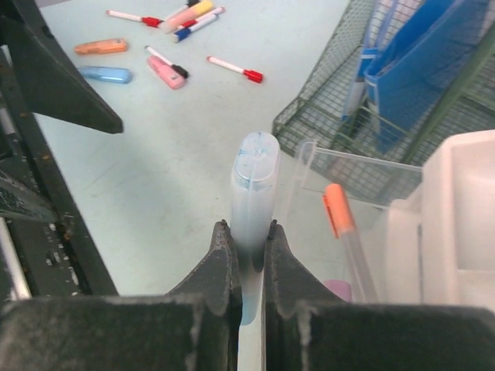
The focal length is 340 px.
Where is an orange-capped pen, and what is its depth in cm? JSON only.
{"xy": [114, 45], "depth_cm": 59.0}
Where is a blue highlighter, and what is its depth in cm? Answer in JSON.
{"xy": [106, 75], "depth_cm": 55.2}
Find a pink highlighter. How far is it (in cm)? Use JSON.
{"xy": [172, 79], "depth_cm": 55.6}
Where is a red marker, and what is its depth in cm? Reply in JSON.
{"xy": [252, 75], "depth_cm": 57.8}
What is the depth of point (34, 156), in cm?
48.0
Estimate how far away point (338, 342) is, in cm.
3.2
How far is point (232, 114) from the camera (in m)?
0.543
